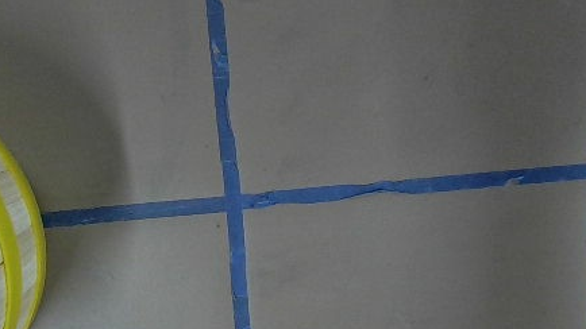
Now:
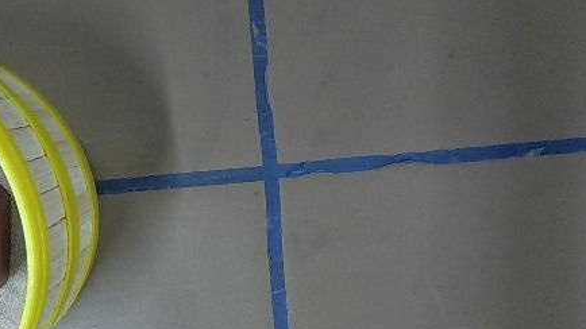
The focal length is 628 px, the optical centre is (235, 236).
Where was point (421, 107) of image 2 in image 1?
[395, 133]
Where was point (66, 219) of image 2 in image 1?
[4, 264]
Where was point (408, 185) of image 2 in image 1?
[380, 216]
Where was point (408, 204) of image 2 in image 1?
[380, 236]
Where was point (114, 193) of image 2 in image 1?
[62, 226]
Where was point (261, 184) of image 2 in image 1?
[223, 215]
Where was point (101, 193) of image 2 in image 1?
[49, 226]
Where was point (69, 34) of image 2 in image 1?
[9, 52]
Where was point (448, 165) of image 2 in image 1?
[423, 194]
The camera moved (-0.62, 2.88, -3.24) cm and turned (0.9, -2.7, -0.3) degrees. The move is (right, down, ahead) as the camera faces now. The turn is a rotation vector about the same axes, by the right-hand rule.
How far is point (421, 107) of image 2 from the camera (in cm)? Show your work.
Same point in image 1: (395, 133)
Lens distortion: small
Without the rotation = (395, 133) rotated by (-0.9, 2.7, 0.3) degrees = (427, 143)
Disparity in y = 143 - 107 = 36 px
Pixels from centre = 143 - 236 = -93 px
Depth = (focal length * move down - pixels from centre * move ahead) / disparity = (628 * 2.88 - (-93) * (-3.24)) / 36 = (1808.64 - 301.32) / 36 = 1507.32 / 36 = 41.9 cm
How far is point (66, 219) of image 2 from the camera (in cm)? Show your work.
Same point in image 1: (4, 264)
Lens distortion: small
Without the rotation = (4, 264) rotated by (-0.9, 2.7, 0.3) degrees = (37, 272)
Disparity in y = 272 - 219 = 53 px
Pixels from centre = 272 - 236 = 36 px
Depth = (focal length * move down - pixels from centre * move ahead) / disparity = (628 * 2.88 - 36 * (-3.24)) / 53 = (1808.64 - (-116.64)) / 53 = 1925.28 / 53 = 36.3 cm
